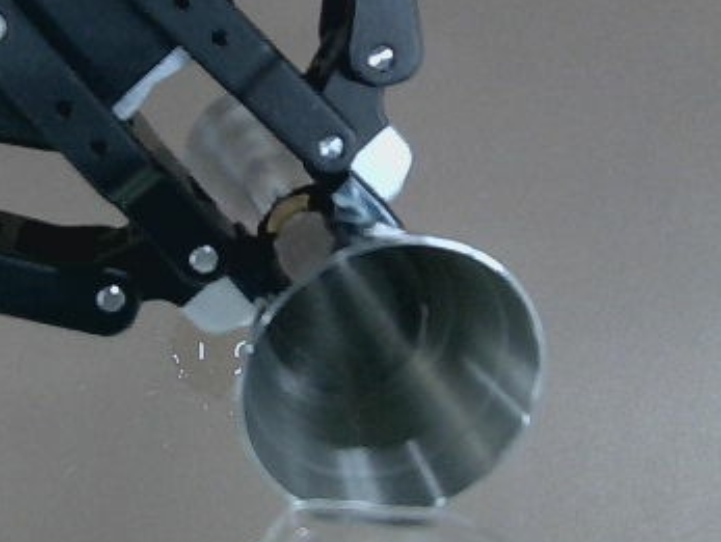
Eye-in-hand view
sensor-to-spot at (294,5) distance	38.1 cm
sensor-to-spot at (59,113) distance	16.6 cm
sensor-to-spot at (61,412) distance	37.2 cm
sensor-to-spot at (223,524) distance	38.6 cm
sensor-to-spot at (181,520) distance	38.3 cm
